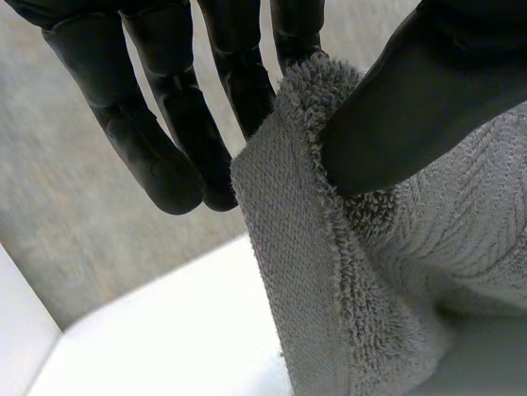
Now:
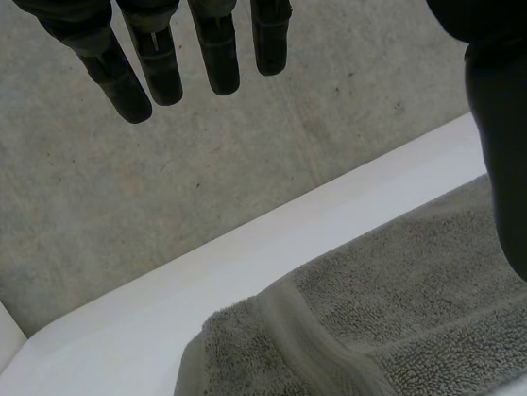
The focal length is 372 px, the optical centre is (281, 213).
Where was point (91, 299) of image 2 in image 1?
[123, 292]
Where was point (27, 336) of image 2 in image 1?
[62, 330]
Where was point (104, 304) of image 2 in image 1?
[139, 297]
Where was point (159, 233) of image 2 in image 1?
[190, 227]
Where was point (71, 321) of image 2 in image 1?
[106, 314]
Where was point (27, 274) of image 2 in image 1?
[62, 268]
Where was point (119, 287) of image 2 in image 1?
[151, 281]
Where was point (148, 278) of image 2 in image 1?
[181, 271]
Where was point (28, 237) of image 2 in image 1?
[62, 231]
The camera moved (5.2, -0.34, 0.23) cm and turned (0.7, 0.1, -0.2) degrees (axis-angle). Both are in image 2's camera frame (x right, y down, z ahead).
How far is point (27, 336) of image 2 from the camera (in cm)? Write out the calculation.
Same point in image 1: (62, 330)
Lens distortion: small
With the camera's turn undone = (62, 330) rotated by (-0.7, -0.1, 0.2) degrees = (60, 334)
Shift in x = 60 - 27 = 33 px
Pixels from centre = 60 - 281 = -221 px
Depth = (focal length * move right - pixels from centre * move ahead) / shift = (372 * 5.2 - (-221) * 0.23) / 33 = (1934.4 - (-50.83)) / 33 = 1985.23 / 33 = 60.2 cm
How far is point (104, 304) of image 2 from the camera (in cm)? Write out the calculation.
Same point in image 1: (139, 297)
Lens distortion: small
With the camera's turn undone = (139, 297) rotated by (-0.7, -0.1, 0.2) degrees = (138, 301)
Shift in x = 138 - 104 = 34 px
Pixels from centre = 138 - 281 = -143 px
Depth = (focal length * move right - pixels from centre * move ahead) / shift = (372 * 5.2 - (-143) * 0.23) / 34 = (1934.4 - (-32.89)) / 34 = 1967.29 / 34 = 57.9 cm
